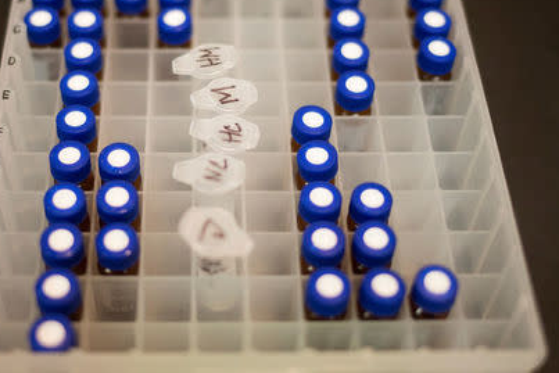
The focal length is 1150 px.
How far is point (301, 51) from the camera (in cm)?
36.0
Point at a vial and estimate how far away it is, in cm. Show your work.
Location: (433, 293)
Opposite edges: (422, 318), (443, 266)
Span in the image = √((443 − 422)² + (318 − 266)²) = 56 px
True span ≈ 1.4 cm
Depth = focal length × true span / span in the image = 1150 × 1.4 / 56 = 28.8 cm
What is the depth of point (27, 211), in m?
0.323
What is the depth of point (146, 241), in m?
0.313
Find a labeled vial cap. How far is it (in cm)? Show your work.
Location: (328, 293)
Opposite edges: (323, 316), (332, 268)
Span in the image = √((332 − 323)² + (316 − 268)²) = 49 px
True span ≈ 1.3 cm
Depth = focal length × true span / span in the image = 1150 × 1.3 / 49 = 30.5 cm
